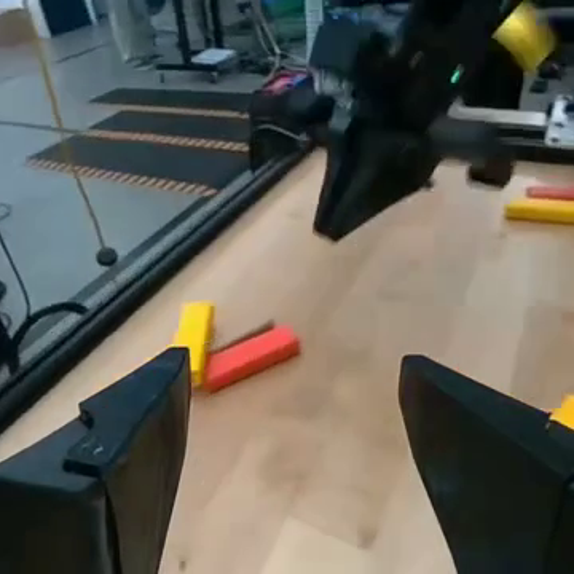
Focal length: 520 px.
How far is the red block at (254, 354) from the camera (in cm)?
38.6
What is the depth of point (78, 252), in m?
2.212
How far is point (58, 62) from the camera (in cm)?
517.7
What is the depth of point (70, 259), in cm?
217.0
